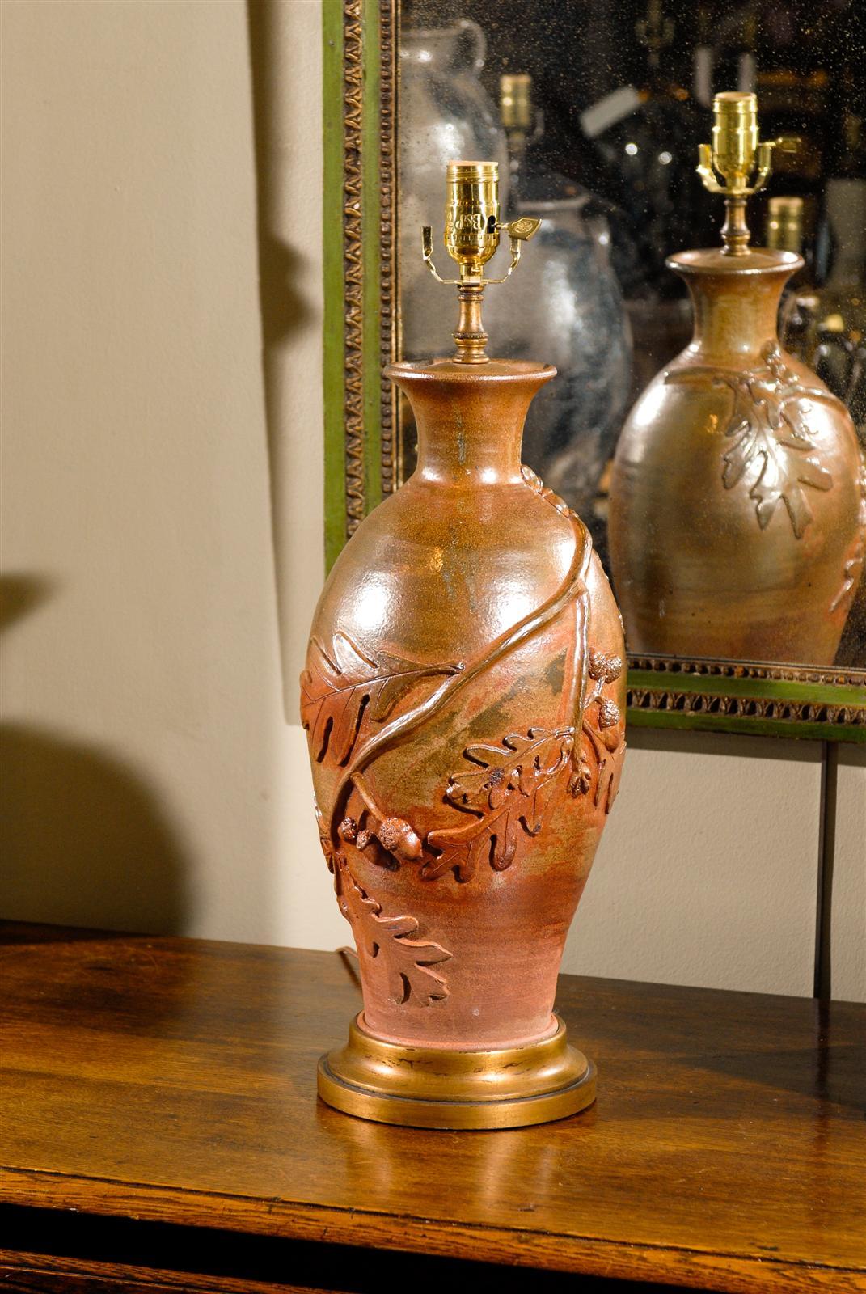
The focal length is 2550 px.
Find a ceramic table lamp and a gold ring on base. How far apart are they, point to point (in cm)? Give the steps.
Ceramic table lamp: at (463, 737), depth ≈ 148.0 cm
Gold ring on base: at (456, 1084), depth ≈ 154.5 cm
Offset in the image plane ≈ 21.2 cm
Depth offset = 154.5 − 148.0 = 6.5 cm
Total distance = √(offset in the image plane² + depth offset²) = √(21.2² + 6.5²) = 22.2 cm
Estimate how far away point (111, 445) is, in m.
1.91
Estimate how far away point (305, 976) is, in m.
1.81
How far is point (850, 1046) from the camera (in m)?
1.68
